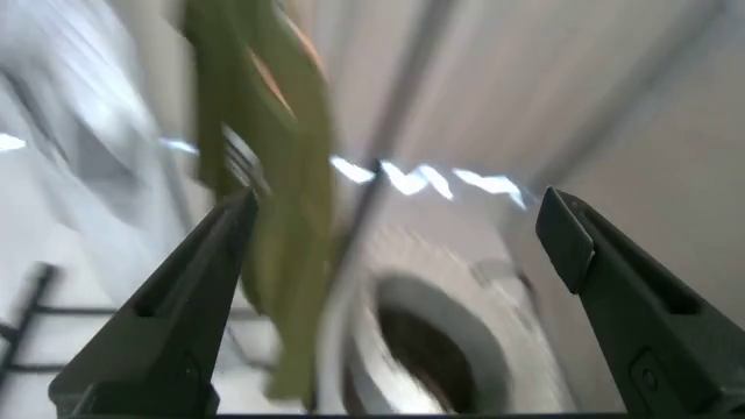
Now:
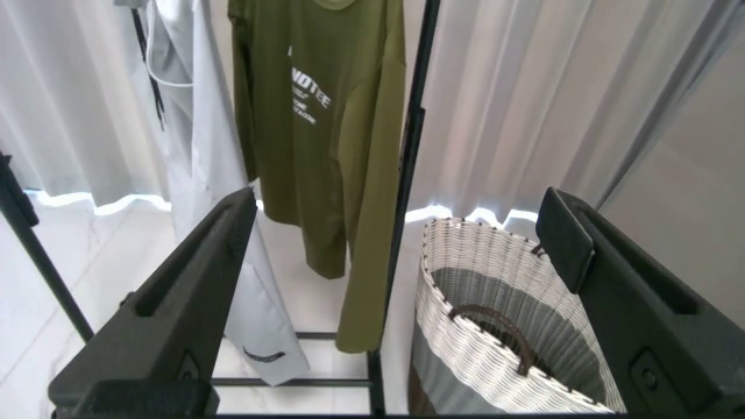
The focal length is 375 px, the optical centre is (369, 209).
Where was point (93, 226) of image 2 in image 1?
[2, 182]
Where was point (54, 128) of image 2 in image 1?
out of view
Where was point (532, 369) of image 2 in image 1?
out of view
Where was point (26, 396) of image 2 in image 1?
out of view
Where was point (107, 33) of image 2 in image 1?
out of view
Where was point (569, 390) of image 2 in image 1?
out of view
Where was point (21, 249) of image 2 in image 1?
out of view
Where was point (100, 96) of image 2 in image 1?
out of view
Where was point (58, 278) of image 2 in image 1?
out of view
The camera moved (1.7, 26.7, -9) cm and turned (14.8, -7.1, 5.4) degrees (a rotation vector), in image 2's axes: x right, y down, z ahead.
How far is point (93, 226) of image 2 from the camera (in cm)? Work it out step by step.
Same point in image 1: (2, 182)
Lens distortion: too large to triangulate
Estimated depth ≈ 134.6 cm
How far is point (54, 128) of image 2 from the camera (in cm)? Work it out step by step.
Same point in image 1: out of view, so can't triangulate
Estimated depth ≈ 131.6 cm
